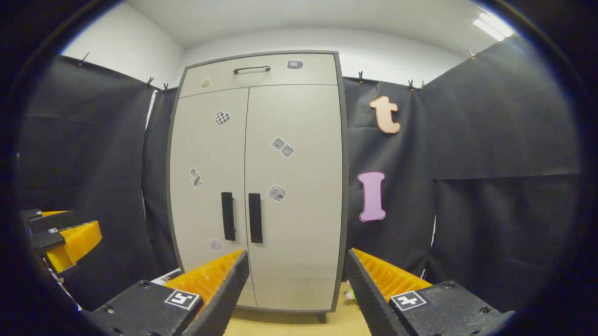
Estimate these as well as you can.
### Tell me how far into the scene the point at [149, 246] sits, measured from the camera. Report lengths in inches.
32.3

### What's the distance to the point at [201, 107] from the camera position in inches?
19.4

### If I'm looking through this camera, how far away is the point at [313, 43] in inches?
46.0

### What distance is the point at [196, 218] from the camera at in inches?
18.4

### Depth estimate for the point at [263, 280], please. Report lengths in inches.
18.1

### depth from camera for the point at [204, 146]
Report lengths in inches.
18.9

